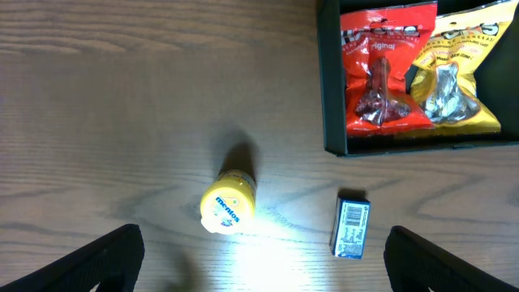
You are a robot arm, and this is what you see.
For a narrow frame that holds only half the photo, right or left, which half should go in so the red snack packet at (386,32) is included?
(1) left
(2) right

2

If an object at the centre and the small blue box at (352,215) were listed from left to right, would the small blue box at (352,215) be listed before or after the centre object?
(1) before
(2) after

2

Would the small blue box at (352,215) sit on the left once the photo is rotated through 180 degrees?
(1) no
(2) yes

2

